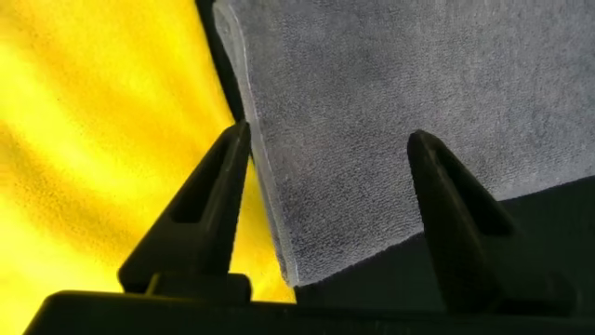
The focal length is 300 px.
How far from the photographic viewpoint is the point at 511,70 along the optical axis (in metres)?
0.189

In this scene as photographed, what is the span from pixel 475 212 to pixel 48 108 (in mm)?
176

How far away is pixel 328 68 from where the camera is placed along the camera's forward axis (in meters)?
0.154

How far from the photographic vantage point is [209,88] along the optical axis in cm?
14.8

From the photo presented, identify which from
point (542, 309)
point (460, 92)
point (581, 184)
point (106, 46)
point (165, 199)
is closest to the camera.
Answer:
point (542, 309)

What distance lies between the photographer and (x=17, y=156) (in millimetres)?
135

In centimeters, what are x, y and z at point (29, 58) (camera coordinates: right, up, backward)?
(-11.4, 4.7, -12.9)

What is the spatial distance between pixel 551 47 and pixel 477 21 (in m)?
0.062

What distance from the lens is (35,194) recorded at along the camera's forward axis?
13.9 centimetres

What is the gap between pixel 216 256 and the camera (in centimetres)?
7.7

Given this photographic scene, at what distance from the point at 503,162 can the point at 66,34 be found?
25.5cm

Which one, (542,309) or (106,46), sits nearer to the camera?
(542,309)

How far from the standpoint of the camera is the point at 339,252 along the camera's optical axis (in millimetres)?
167

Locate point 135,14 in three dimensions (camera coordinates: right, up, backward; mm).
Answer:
(-71, 68, -134)

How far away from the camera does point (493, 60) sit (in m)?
0.184

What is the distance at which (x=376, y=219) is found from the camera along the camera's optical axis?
17.2cm

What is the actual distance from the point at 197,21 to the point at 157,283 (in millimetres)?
121

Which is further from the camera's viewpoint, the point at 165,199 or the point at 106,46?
the point at 165,199

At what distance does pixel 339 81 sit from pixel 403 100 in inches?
1.62

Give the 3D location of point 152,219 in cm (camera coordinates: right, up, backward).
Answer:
(-7.2, -2.8, -15.6)

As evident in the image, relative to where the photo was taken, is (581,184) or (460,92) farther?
(581,184)

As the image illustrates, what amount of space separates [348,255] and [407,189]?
5.2 cm

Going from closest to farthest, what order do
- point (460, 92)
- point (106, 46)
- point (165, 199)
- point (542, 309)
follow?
point (542, 309) → point (106, 46) → point (165, 199) → point (460, 92)
